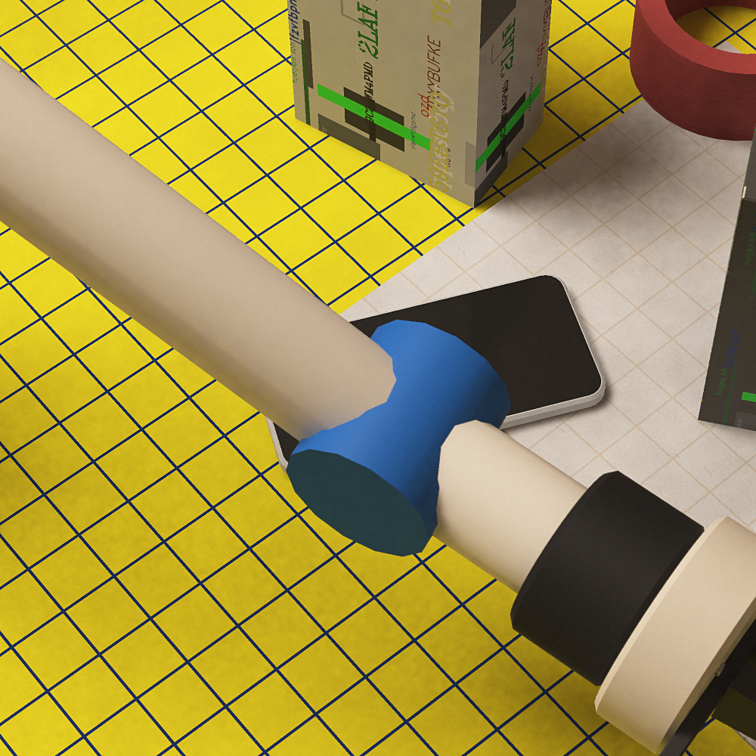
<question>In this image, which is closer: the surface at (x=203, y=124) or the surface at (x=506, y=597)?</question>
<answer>The surface at (x=506, y=597), it seems.</answer>
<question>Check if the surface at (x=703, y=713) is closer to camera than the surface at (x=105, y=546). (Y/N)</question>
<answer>Y</answer>
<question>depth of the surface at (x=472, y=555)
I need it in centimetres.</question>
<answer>77 centimeters from the camera.</answer>
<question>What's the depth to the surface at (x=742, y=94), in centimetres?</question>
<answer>The depth is 103 centimeters.</answer>
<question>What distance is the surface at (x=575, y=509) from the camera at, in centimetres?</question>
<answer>Somewhere near 75 centimeters.</answer>
